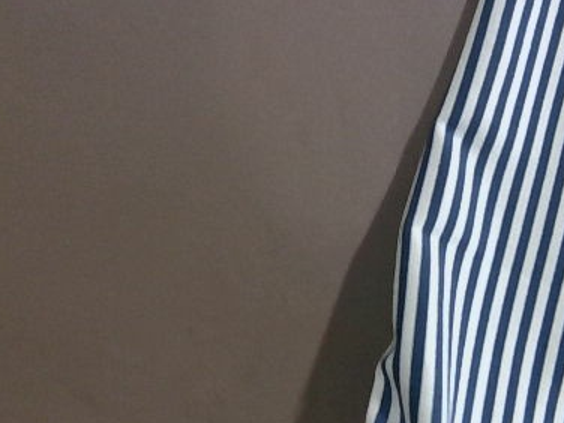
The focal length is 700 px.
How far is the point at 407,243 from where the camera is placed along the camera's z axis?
0.21 m

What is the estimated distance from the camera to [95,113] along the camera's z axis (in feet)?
0.73

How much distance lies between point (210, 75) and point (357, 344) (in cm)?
9.6

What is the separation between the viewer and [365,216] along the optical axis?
218mm

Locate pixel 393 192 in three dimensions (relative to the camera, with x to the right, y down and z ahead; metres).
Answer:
(0.035, -0.006, 0.218)

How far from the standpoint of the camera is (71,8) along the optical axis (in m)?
0.22

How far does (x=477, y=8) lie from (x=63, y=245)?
14.9cm

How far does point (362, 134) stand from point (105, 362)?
106 millimetres

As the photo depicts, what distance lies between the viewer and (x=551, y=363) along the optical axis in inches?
8.55

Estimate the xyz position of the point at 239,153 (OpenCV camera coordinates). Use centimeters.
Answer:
(-1.3, -1.8, 22.0)

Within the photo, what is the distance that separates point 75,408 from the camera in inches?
8.50

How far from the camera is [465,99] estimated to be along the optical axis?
0.22 meters

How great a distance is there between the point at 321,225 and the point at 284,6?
7.0cm

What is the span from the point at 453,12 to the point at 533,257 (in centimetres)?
8.2

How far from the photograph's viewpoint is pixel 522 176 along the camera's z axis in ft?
0.72

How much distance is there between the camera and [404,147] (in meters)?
0.22

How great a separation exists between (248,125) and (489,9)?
85 millimetres

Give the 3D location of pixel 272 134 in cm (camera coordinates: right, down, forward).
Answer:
(-0.3, -2.4, 22.0)
